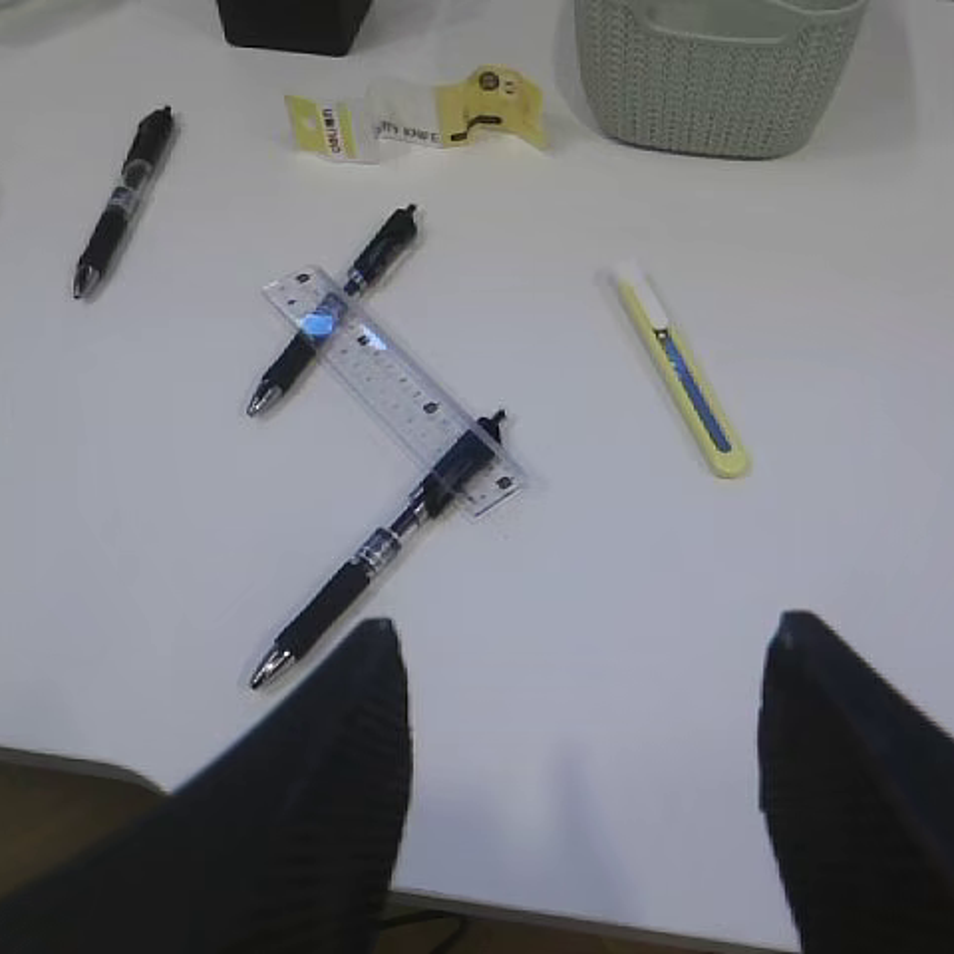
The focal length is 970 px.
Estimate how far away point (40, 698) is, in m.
0.332
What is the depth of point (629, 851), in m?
0.311
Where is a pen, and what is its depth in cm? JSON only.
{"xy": [156, 130], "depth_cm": 51.4}
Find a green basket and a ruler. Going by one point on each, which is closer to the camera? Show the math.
Green basket: pixel (708, 78), depth: about 49.0 cm
Ruler: pixel (398, 392), depth: about 40.9 cm
Compare the depths: 40.9 < 49.0
Answer: ruler
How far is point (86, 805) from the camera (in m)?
0.319
